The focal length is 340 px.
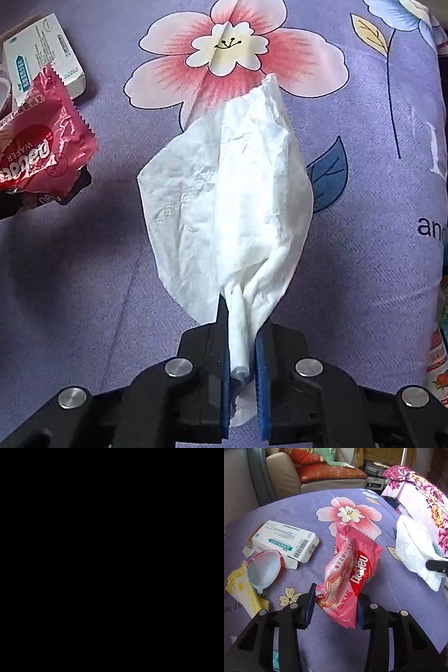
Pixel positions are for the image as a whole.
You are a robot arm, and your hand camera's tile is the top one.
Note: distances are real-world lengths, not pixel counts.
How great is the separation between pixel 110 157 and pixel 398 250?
18.4 centimetres

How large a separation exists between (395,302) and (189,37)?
24.5cm

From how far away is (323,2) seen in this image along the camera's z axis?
254mm

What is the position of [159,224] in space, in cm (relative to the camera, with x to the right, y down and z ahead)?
(-2.7, 0.0, 14.2)

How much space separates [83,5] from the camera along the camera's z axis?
0.960 feet

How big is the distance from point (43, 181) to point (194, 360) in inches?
5.02

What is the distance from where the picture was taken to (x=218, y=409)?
0.223 feet

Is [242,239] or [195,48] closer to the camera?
[242,239]

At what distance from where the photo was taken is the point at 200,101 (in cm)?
22.1

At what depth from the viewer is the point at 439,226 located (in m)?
0.17

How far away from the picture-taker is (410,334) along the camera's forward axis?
0.15 m

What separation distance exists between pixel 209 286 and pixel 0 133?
5.48 inches

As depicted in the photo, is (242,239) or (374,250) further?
(374,250)

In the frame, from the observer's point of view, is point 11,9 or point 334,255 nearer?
point 334,255

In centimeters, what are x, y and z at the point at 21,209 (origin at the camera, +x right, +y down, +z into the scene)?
(-11.7, -0.8, 17.2)

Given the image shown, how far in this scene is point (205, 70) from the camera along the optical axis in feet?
0.76

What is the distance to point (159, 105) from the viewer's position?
0.23 m

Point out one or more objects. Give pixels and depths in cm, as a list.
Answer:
- white tissue (230,198): 12.3 cm
